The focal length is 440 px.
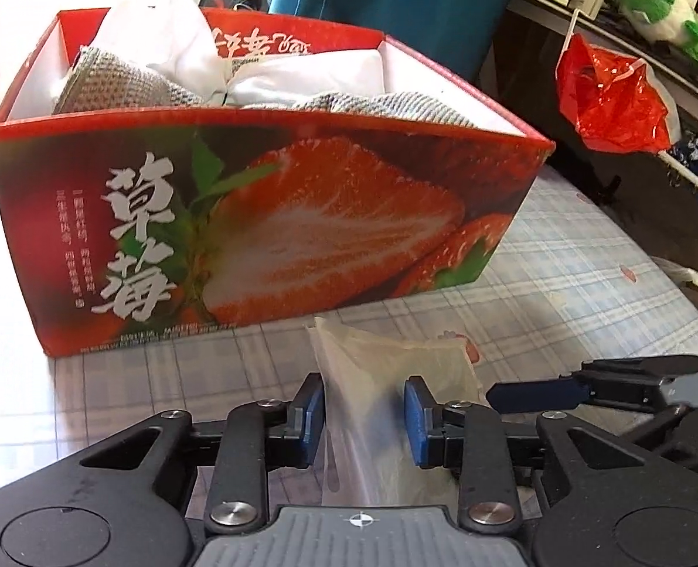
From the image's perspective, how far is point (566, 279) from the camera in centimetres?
38.2

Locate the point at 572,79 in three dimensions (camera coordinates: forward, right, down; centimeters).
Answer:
(42.1, 25.7, -23.6)

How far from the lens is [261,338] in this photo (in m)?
0.242

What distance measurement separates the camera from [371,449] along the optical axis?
0.501 ft

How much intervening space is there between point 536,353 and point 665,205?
2.413 feet

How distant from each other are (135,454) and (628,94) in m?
0.553

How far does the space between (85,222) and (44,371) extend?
0.093m

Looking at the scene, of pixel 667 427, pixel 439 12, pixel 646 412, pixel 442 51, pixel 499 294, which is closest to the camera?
pixel 667 427

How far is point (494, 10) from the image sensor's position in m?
0.461

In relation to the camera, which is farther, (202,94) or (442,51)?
(442,51)

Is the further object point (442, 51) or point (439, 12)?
point (442, 51)

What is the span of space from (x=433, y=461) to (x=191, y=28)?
283mm

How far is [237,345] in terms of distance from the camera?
9.21 inches

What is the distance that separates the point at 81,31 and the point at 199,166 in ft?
0.746

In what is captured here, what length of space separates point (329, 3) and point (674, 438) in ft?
1.661

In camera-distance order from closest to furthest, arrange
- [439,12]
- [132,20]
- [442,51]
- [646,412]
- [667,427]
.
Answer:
1. [667,427]
2. [646,412]
3. [132,20]
4. [439,12]
5. [442,51]

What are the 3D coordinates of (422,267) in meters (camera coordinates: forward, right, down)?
(0.282, 0.048, -0.010)

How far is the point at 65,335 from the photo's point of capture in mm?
182

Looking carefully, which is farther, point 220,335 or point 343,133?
point 220,335

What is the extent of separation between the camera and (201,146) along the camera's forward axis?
152 millimetres

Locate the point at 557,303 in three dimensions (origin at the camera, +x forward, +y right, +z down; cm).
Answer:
(35.0, 18.1, 1.7)

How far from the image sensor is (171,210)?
6.51 inches

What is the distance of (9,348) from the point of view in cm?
18.1
